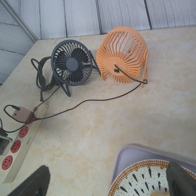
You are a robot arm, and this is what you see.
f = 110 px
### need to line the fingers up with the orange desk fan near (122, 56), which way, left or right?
From what I can see, right.

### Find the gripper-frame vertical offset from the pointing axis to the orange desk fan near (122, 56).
Go 0.064m up.

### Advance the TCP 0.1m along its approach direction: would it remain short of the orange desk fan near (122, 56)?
Yes

